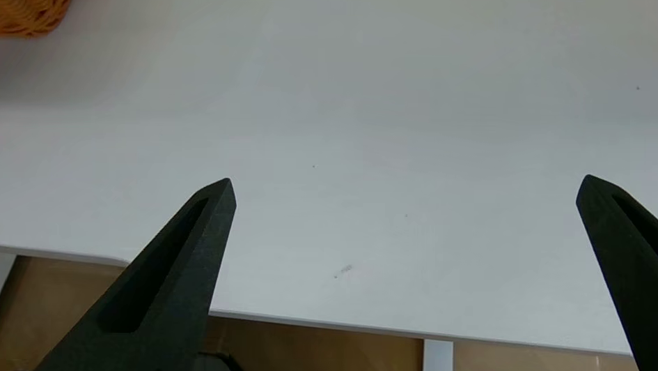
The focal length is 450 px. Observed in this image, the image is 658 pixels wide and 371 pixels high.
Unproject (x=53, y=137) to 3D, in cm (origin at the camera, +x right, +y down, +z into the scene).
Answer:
(-19.1, -3.3, 33.0)

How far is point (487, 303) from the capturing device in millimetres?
265

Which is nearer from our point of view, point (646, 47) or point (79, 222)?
point (79, 222)

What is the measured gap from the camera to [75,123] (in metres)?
0.336

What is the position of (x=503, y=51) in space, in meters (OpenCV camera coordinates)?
(0.141, -0.108, 0.360)

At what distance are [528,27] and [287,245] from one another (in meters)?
0.272

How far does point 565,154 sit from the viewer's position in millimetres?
313

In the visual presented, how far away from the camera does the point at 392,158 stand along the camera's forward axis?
31.5 cm

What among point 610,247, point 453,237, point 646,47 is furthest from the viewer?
point 646,47

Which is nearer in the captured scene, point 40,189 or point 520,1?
point 40,189

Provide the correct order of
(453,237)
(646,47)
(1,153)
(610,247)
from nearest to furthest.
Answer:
(610,247) → (453,237) → (1,153) → (646,47)

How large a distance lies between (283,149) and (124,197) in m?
0.109

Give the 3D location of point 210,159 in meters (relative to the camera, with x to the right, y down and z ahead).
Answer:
(-0.081, -0.018, 0.318)

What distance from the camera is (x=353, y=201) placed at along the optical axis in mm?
300

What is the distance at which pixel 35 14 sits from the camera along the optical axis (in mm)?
352

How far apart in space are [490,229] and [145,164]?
0.777 feet

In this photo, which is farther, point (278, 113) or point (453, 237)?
point (278, 113)

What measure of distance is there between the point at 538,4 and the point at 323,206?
26.7cm

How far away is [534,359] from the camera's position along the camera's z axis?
0.589 meters

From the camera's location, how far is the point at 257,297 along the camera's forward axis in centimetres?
27.2

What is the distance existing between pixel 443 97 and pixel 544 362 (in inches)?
17.88

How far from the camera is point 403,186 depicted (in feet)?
0.999

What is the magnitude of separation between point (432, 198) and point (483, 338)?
0.096 m
